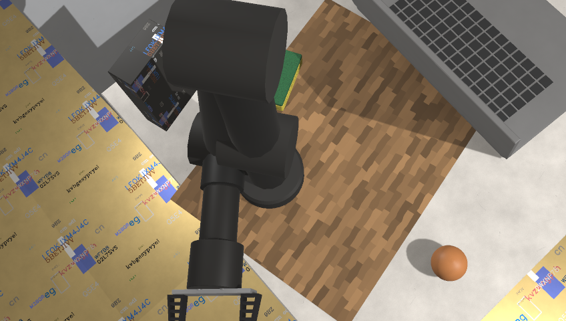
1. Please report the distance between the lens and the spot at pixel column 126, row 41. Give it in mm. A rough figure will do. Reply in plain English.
Close to 1109 mm.
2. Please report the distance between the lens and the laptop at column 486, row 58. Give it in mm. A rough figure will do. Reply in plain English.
Close to 861 mm.
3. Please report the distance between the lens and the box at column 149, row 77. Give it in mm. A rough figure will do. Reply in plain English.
Close to 745 mm.
